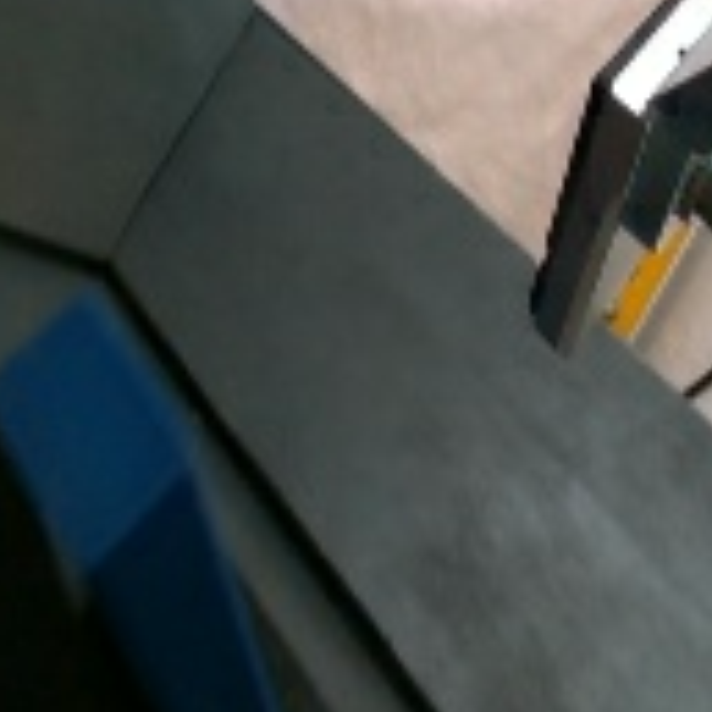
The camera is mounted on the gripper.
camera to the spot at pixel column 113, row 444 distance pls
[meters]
0.126 m.
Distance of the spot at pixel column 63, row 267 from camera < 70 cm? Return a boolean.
True
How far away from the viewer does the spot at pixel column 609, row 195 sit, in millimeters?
120 mm.
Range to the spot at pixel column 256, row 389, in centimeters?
45.5 cm.
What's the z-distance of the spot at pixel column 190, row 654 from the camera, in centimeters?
15.4 cm.
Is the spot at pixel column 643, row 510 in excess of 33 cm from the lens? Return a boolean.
True
